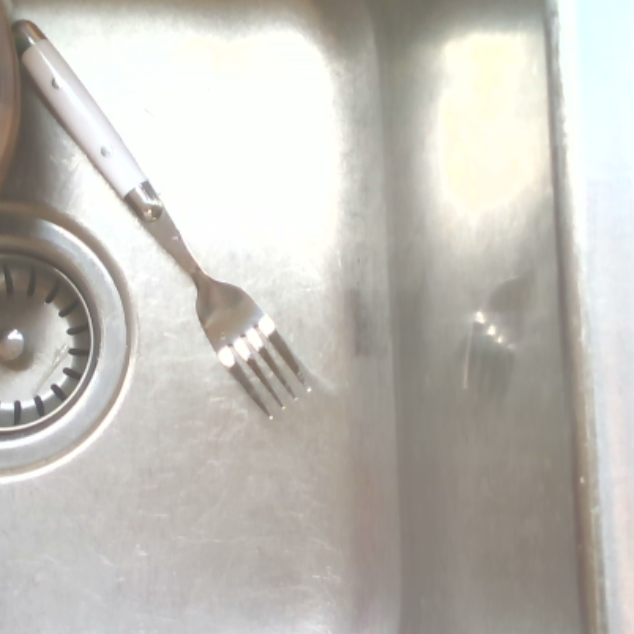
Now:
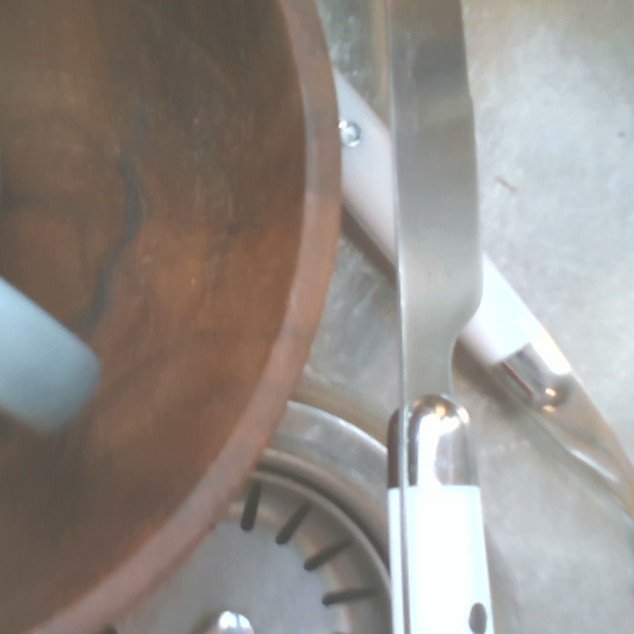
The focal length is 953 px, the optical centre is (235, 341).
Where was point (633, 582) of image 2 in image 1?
[195, 308]
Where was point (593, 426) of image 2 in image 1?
[175, 230]
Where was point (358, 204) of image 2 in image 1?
[65, 118]
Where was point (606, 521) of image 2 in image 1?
[183, 278]
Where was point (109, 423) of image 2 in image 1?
out of view
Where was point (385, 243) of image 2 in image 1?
[78, 138]
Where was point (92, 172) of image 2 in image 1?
out of view
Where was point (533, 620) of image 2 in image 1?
[146, 325]
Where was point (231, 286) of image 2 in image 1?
out of view
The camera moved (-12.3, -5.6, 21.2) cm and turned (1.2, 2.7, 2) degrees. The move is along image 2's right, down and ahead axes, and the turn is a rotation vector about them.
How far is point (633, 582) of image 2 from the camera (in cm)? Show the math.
Same point in image 1: (195, 308)
Lens distortion: small
Corrected for the turn = (195, 308) rotated by (-1.2, -2.7, -2) degrees = (149, 330)
Parallax in x = 149 - 633 = -484 px
Pixels from centre = 149 - 235 = -86 px
Depth = (focal length · move right - pixels from centre · move ahead) / parallax = (953 · (-12.3) - (-86) · 21.2) / (-484) = (-11721.9 - (-1823.2)) / (-484) = -9898.7 / (-484) = 20.5 cm
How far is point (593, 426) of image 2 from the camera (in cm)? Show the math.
Same point in image 1: (175, 230)
Lens distortion: small
Corrected for the turn = (175, 230) rotated by (-1.2, -2.7, -2) degrees = (126, 253)
Parallax in x = 126 - 593 = -467 px
Pixels from centre = 126 - 235 = -109 px
Depth = (focal length · move right - pixels from centre · move ahead) / parallax = (953 · (-12.3) - (-109) · 21.2) / (-467) = (-11721.9 - (-2310.8)) / (-467) = -9411.1 / (-467) = 20.2 cm
